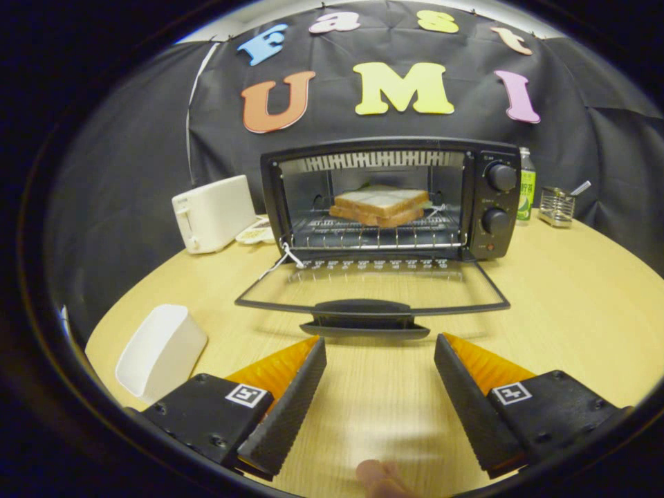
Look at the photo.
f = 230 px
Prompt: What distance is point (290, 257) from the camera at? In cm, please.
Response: about 29.6 centimeters

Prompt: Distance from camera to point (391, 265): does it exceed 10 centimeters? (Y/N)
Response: Y

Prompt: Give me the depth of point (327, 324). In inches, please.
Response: about 6.5 inches

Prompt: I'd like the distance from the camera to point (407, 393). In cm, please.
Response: about 12.5 centimeters

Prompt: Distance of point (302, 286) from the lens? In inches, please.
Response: about 11.1 inches

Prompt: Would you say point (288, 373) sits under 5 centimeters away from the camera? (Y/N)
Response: N

